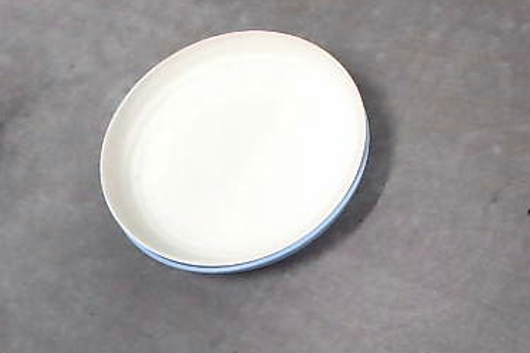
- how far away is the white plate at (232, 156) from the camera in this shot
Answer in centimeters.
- It's about 50.1cm away.
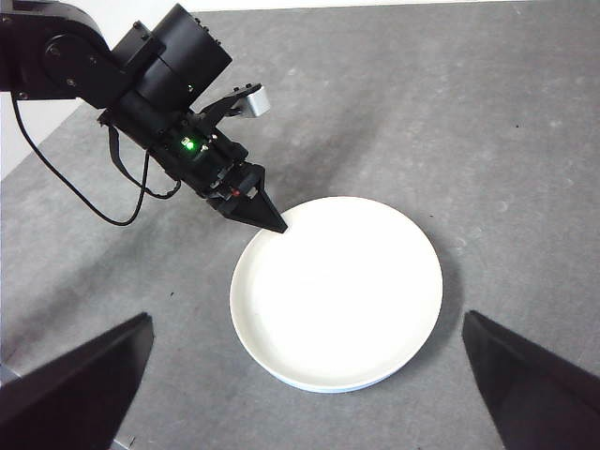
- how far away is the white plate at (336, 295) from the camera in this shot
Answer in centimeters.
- It's about 43.5cm away.
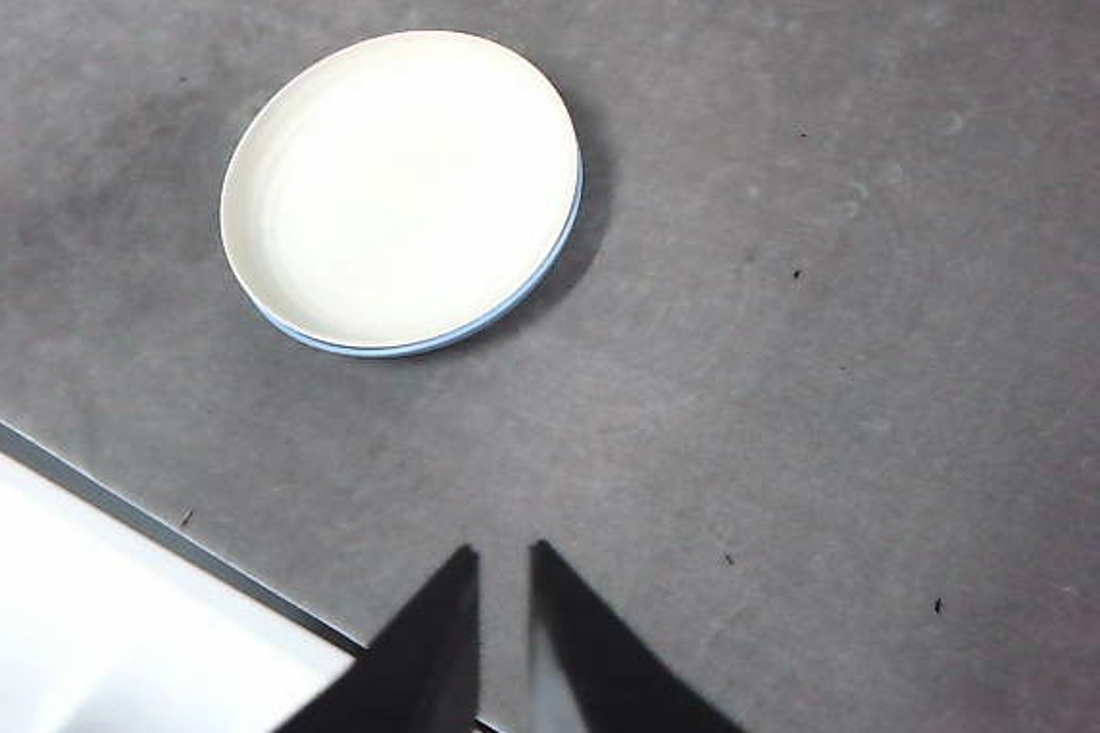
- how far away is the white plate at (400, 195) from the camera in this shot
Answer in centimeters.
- It's about 49.9cm away.
